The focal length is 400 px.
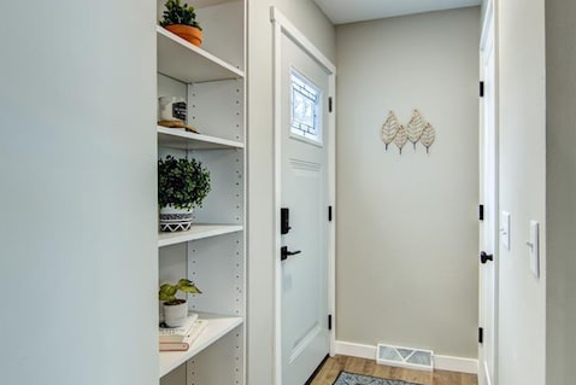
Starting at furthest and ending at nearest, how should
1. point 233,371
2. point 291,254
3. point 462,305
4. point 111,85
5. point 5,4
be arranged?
point 462,305 > point 291,254 > point 233,371 > point 111,85 > point 5,4

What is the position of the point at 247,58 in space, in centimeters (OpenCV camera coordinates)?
(-18, -59, 180)

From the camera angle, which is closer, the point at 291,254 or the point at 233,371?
the point at 233,371

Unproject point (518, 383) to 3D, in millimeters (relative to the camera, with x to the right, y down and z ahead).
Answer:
(643, 531, 1109)

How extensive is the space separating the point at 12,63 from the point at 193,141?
2.94ft

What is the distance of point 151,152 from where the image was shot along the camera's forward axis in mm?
928

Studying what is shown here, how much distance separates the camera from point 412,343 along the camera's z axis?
2.88m

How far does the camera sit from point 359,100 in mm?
3005

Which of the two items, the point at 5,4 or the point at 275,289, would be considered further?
the point at 275,289

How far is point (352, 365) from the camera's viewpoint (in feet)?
9.35

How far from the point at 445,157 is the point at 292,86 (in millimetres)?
1204

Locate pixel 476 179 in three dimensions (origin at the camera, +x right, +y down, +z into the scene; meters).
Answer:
(1.27, -0.09, 2.73)

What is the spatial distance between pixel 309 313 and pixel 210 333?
1.20m

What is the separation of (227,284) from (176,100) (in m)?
0.79

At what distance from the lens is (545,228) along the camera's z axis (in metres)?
0.79

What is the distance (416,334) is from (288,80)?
77.8 inches

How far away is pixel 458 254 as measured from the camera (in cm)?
275

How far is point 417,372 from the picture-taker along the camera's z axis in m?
2.73

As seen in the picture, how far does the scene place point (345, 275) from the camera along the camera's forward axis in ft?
10.0

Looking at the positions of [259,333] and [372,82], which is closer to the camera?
[259,333]

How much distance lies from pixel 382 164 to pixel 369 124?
31cm

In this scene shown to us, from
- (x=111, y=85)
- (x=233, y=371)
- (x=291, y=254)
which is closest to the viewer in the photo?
(x=111, y=85)

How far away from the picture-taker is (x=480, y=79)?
2660mm
